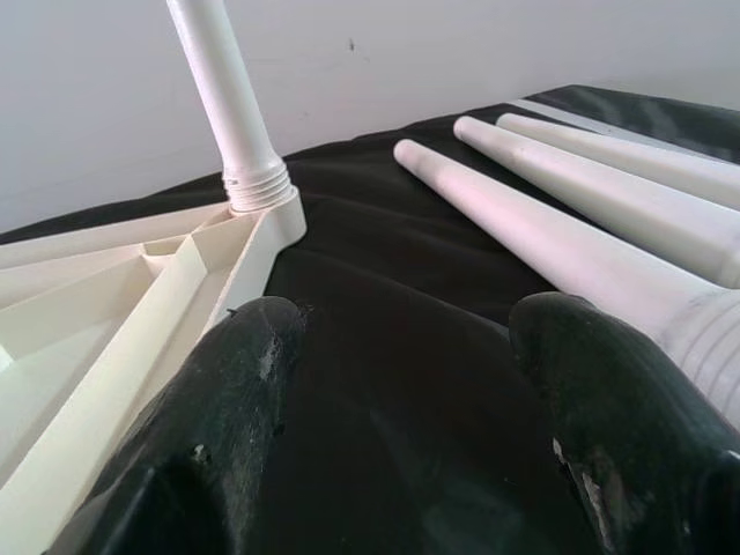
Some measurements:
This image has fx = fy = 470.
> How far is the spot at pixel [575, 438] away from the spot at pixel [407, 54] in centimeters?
56.7 cm
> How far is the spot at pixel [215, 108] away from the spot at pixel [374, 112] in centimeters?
29.6 cm
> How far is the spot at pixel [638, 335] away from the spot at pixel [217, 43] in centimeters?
31.8 cm
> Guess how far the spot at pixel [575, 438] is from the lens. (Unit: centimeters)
7.3 cm
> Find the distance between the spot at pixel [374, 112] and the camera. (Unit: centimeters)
58.1 cm
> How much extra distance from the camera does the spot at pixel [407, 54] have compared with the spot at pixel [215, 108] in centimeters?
24.3 cm
